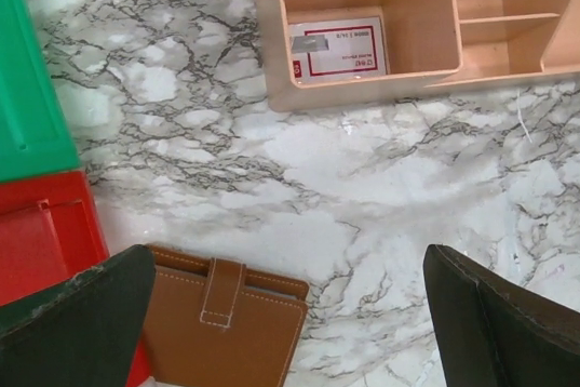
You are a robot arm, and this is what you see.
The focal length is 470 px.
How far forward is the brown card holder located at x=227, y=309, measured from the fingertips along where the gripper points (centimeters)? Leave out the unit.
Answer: 4.3
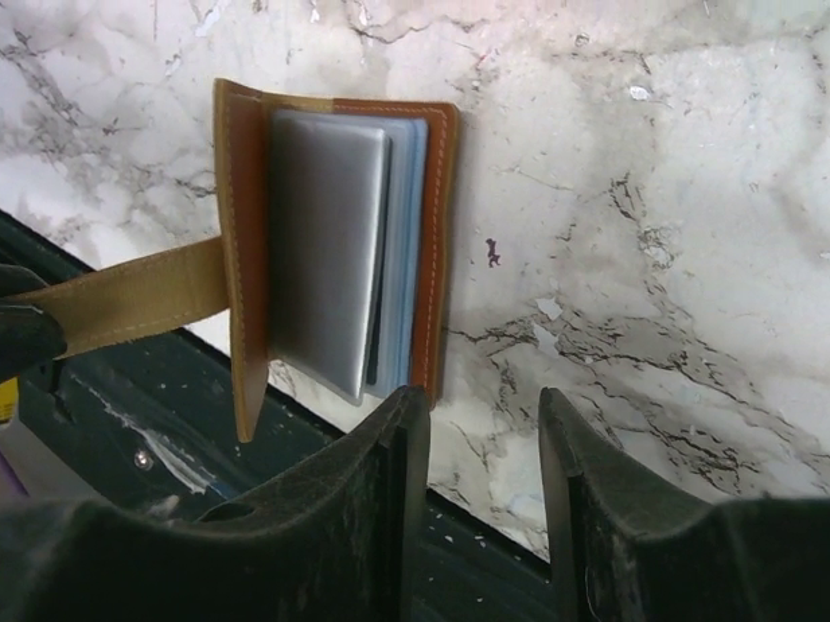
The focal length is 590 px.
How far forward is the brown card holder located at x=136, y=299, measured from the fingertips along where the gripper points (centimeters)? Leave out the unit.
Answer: 1.9
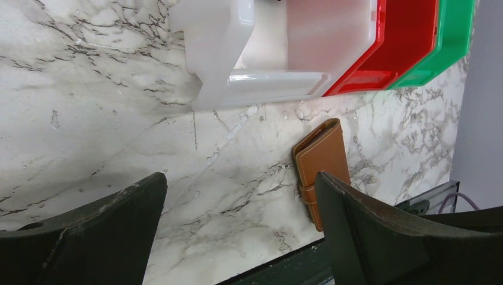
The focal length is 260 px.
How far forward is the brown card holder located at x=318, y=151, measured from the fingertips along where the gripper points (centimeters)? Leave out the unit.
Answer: 8.0
